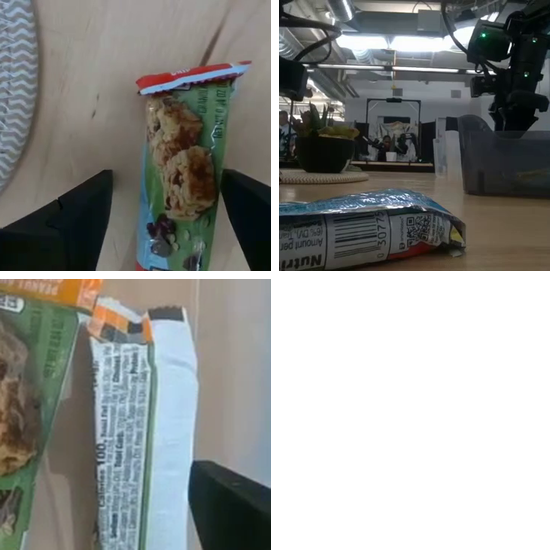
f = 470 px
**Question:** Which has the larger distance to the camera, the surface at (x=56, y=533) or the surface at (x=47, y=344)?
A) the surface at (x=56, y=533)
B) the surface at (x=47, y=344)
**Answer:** A

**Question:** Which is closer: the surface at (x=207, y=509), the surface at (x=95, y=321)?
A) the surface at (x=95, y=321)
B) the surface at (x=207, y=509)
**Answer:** B

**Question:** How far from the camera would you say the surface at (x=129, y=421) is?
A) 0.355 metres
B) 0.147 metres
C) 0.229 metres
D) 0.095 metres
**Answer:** B

